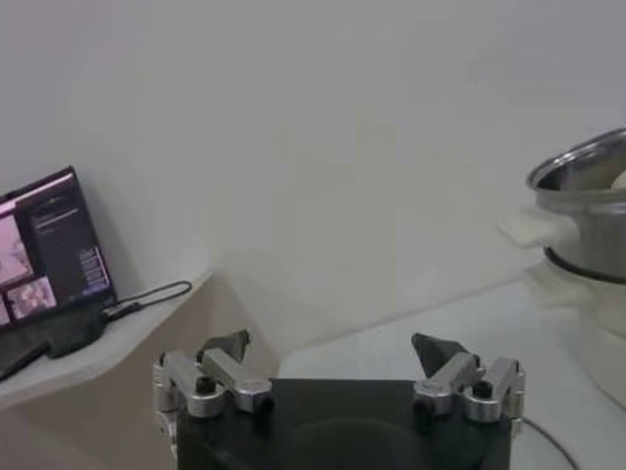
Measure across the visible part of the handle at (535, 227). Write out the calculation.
Physical span ≈ 6.8 cm
Opposite edges: (500, 229), (576, 225)
Apparent span = √((576 - 500)² + (229 - 225)²) = 76 px
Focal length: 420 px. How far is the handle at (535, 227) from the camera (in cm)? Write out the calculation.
Depth = focal length × physical span / apparent span = 420 × 6.8 / 76 = 37.6 cm
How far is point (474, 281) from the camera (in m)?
0.715
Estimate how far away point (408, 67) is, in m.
0.661
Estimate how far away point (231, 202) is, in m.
0.755
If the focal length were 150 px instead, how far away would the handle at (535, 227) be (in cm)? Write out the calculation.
Depth = focal length × physical span / apparent span = 150 × 6.8 / 76 = 13.4 cm
